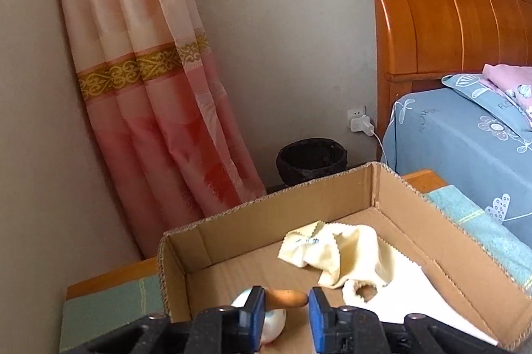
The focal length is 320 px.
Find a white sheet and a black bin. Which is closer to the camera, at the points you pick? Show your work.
White sheet: pixel (410, 294), depth ≈ 24.9 cm
Black bin: pixel (313, 158), depth ≈ 121.6 cm
Comparison: 24.9 < 121.6
Closer: white sheet
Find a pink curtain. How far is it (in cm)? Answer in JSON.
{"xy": [156, 103], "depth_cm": 60.9}
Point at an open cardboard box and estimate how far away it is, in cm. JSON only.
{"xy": [419, 229], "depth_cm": 31.1}
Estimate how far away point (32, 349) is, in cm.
23.2
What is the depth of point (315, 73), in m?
1.10
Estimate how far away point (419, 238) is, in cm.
31.4
